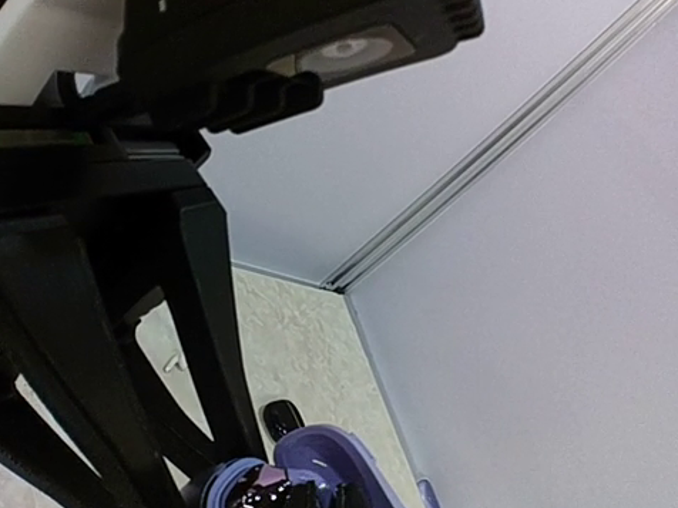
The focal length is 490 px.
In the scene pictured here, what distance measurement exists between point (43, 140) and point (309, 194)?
0.598 m

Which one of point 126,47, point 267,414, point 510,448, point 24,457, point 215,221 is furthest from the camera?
point 510,448

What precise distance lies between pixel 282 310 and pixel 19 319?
24.09 inches

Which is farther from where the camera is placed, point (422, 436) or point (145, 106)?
point (422, 436)

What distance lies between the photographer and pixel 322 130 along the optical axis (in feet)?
1.949

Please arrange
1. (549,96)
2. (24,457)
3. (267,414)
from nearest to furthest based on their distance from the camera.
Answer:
(24,457), (267,414), (549,96)

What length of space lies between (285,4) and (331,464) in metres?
0.091

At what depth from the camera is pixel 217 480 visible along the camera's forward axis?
0.091m

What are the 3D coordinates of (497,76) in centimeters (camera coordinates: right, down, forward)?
(21.9, -24.3, 61.3)

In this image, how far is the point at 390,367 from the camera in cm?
75.7

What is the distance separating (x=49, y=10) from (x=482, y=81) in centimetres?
63.0

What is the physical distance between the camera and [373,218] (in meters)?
0.771

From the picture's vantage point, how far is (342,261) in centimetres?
83.5

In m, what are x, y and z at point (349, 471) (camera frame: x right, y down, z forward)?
(0.003, 0.047, 0.099)

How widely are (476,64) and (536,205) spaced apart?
21.6 cm

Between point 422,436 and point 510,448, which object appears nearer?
point 510,448

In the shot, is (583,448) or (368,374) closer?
(583,448)

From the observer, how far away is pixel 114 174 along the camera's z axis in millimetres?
95

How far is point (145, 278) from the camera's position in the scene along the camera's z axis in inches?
4.39

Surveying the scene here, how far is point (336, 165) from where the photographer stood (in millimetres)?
652

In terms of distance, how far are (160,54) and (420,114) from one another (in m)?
0.603

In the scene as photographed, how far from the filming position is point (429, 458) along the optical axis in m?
0.667

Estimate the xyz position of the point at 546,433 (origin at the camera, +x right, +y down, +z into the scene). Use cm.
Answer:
(27.1, 23.2, 56.5)
